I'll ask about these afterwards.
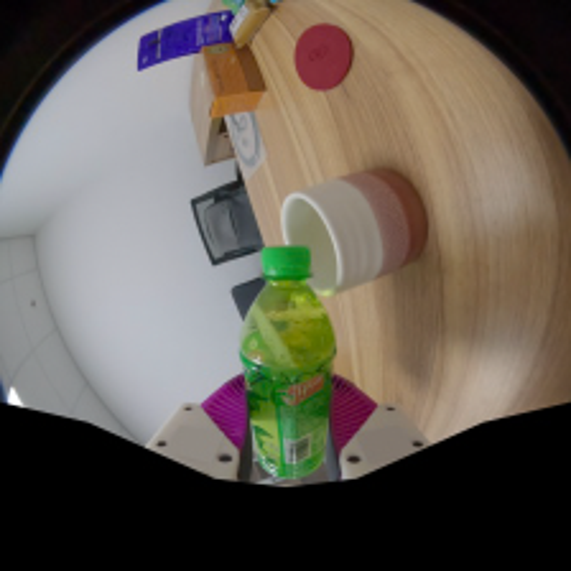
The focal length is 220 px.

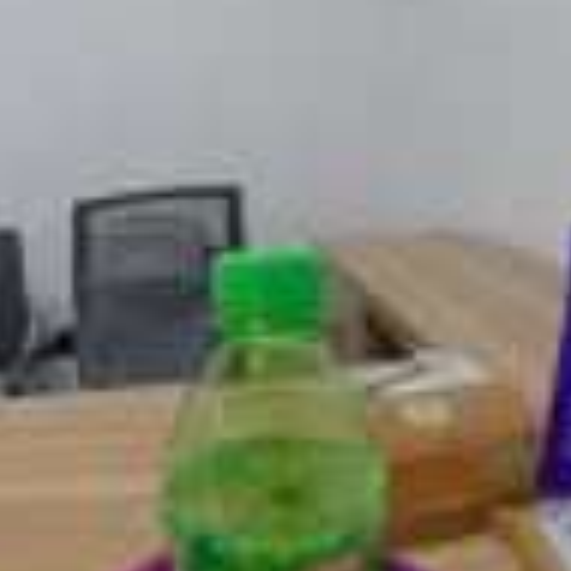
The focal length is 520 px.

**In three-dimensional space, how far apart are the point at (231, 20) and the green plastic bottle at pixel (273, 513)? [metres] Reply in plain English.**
Roughly 1.56 meters.

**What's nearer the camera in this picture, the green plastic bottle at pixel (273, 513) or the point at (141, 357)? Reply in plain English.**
It looks like the green plastic bottle at pixel (273, 513) is nearer.

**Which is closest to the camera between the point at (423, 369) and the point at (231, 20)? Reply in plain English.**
The point at (423, 369).

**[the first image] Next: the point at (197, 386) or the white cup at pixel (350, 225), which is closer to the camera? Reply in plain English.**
It looks like the white cup at pixel (350, 225) is nearer.

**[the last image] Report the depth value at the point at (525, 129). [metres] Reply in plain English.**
About 1.09 meters.

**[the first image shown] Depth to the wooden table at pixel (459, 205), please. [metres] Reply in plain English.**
That's 0.10 meters.

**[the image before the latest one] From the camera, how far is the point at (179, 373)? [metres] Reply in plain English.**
Roughly 1.55 meters from the viewpoint.

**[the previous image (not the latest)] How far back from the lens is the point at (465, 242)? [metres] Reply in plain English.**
Depth: 0.11 meters.

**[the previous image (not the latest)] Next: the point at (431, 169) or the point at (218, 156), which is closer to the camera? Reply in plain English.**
The point at (431, 169) is closer.

